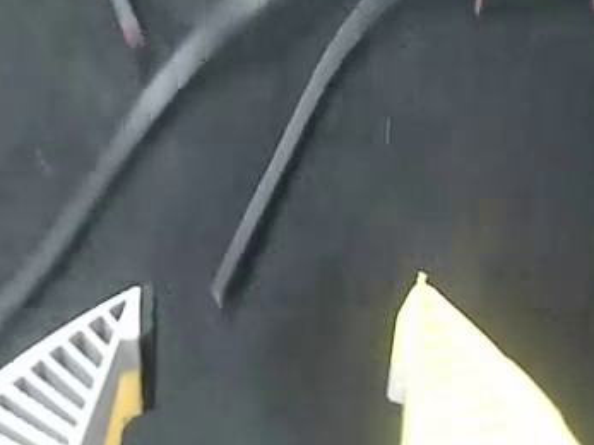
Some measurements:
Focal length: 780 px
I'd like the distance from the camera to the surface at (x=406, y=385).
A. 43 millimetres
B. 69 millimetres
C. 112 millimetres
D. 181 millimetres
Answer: C
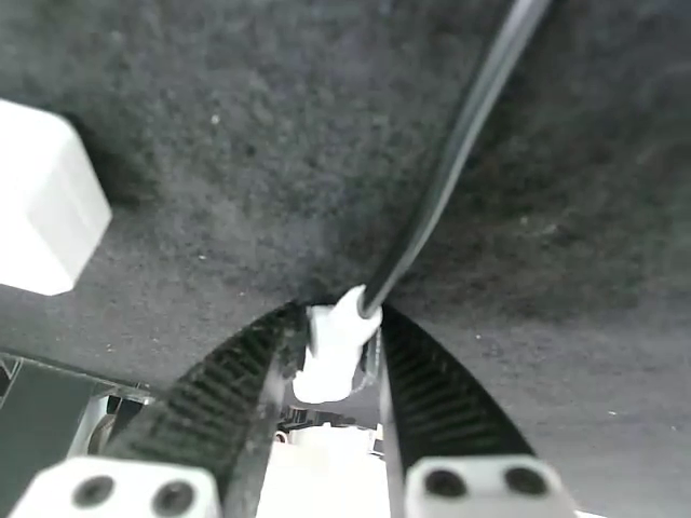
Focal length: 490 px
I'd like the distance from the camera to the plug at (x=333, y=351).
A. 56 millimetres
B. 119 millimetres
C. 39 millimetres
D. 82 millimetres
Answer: B
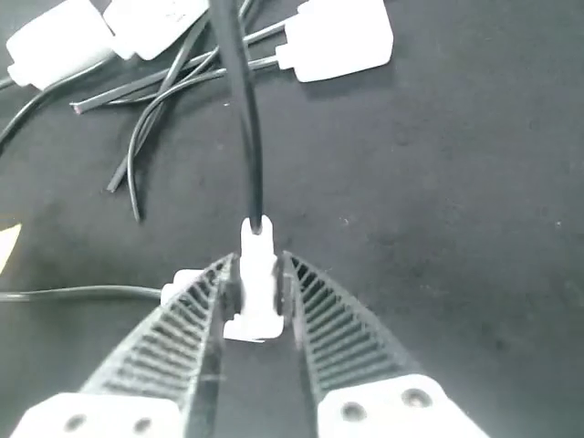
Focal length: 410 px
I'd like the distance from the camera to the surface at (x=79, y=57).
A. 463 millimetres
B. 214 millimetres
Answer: B
